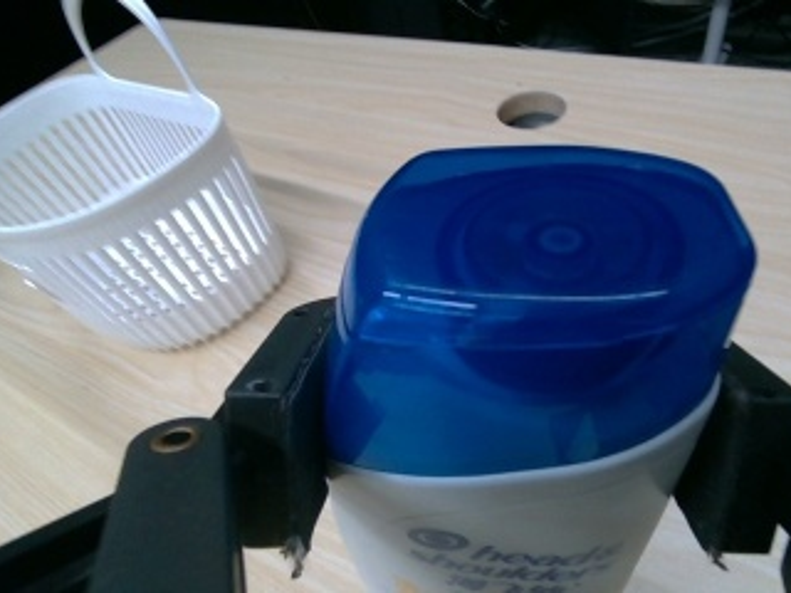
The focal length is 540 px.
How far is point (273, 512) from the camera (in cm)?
7.3
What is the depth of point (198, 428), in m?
0.067
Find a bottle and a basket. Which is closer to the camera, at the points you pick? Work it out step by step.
Bottle: at (517, 460), depth ≈ 6.7 cm
Basket: at (95, 179), depth ≈ 34.4 cm
Compare the depths: 6.7 < 34.4
Closer to the camera: bottle
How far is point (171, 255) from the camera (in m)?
0.250
